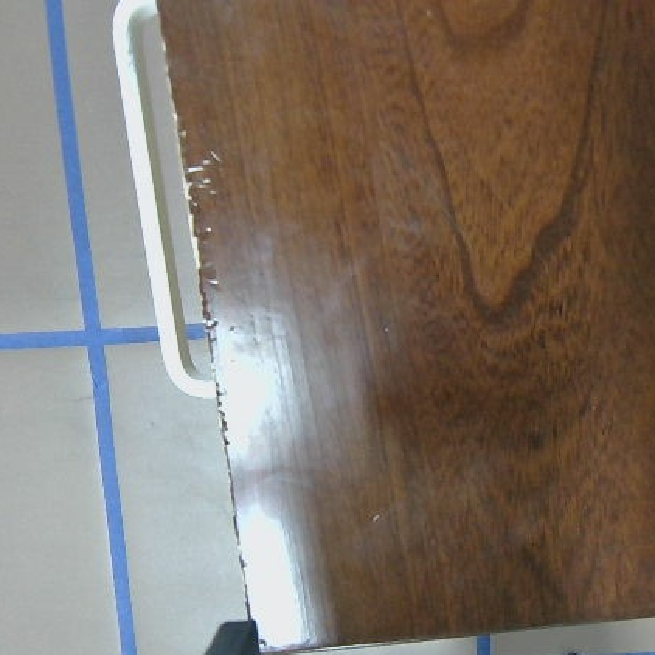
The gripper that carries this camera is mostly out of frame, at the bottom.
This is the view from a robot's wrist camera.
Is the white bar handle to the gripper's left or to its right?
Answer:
Left
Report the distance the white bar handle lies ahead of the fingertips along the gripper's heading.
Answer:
About 157 millimetres
